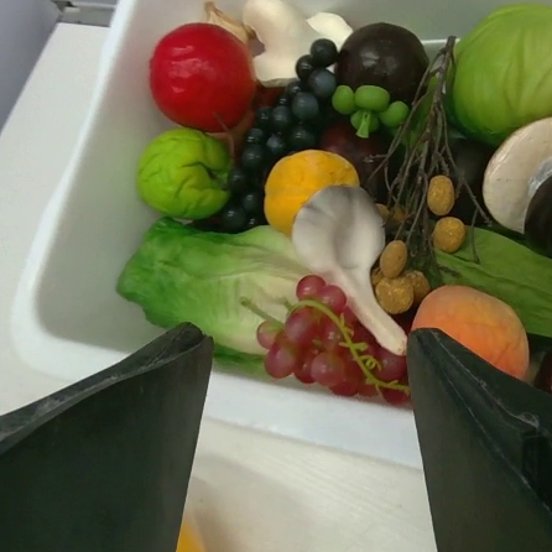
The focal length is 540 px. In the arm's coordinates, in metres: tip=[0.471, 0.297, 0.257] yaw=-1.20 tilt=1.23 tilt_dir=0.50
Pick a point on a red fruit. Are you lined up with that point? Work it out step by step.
Red fruit: pixel (201, 73)
Spot straight below the gripper: (426, 407)
Offset right in the picture ≈ -0.116 m
Offset up in the picture ≈ 0.205 m
Picture right, in the arm's axes = (cos(yaw), sin(yaw)) = (cos(-1.20), sin(-1.20)) = (0.362, -0.932)
Picture up, in the arm's axes = (-sin(yaw), cos(yaw)) = (0.932, 0.362)
Move = offset right · picture right + offset up · picture up = -0.116 · (0.362, -0.932) + 0.205 · (0.932, 0.362) = (0.149, 0.182) m
Goal = tip + move = (0.471, 0.297) + (0.149, 0.182) = (0.620, 0.479) m
Distance to move = √(0.149² + 0.182²) = 0.235 m
Lined up (within 0.02 m)? 0.235 ≥ 0.02, so no
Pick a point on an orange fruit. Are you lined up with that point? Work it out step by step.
Orange fruit: pixel (310, 171)
Spot straight below the gripper: (426, 407)
Offset right in the picture ≈ -0.045 m
Offset up in the picture ≈ 0.128 m
Picture right, in the arm's axes = (cos(yaw), sin(yaw)) = (cos(-1.20), sin(-1.20)) = (0.362, -0.932)
Picture up, in the arm's axes = (-sin(yaw), cos(yaw)) = (0.932, 0.362)
Move = offset right · picture right + offset up · picture up = -0.045 · (0.362, -0.932) + 0.128 · (0.932, 0.362) = (0.103, 0.088) m
Goal = tip + move = (0.471, 0.297) + (0.103, 0.088) = (0.574, 0.385) m
Distance to move = √(0.103² + 0.088²) = 0.135 m
Lined up (within 0.02 m)? 0.135 ≥ 0.02, so no
